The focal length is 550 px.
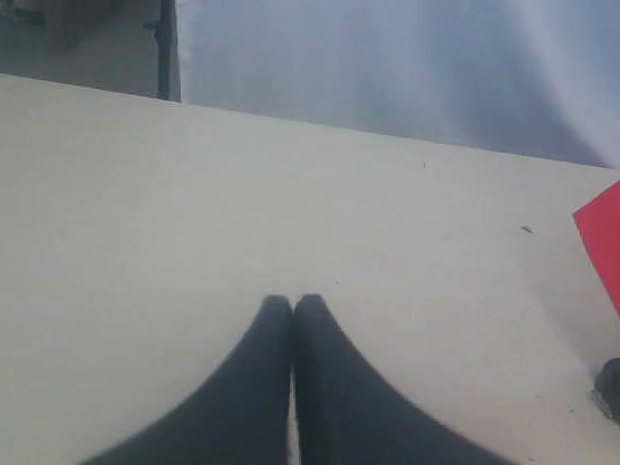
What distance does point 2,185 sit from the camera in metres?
0.454

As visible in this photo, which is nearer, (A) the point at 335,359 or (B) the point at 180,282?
(A) the point at 335,359

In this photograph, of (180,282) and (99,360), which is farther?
(180,282)

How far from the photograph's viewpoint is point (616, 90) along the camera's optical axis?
3.100 ft

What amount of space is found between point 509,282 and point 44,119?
1.568 ft

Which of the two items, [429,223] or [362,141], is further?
[362,141]

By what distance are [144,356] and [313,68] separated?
687 mm

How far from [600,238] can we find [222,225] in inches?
11.39

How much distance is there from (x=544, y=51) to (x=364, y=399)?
3.246 feet

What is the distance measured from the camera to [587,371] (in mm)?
397

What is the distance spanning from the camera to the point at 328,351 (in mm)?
90

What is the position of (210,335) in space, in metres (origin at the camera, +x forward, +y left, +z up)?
(0.362, 0.065, -0.067)

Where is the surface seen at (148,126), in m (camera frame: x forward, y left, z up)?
(0.590, 0.176, 0.116)

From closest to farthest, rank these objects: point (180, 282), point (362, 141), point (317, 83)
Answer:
point (180, 282)
point (362, 141)
point (317, 83)

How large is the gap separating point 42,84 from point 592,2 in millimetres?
825

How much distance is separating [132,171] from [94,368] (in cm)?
23.3

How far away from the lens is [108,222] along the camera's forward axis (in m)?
0.439

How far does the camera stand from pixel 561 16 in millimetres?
892

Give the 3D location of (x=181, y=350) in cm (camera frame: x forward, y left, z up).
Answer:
(34.8, 8.1, -7.4)

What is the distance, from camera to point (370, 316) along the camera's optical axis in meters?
0.404

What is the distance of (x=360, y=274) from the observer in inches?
17.39

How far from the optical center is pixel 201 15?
2.750 feet

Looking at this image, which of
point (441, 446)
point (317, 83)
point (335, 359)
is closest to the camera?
point (441, 446)
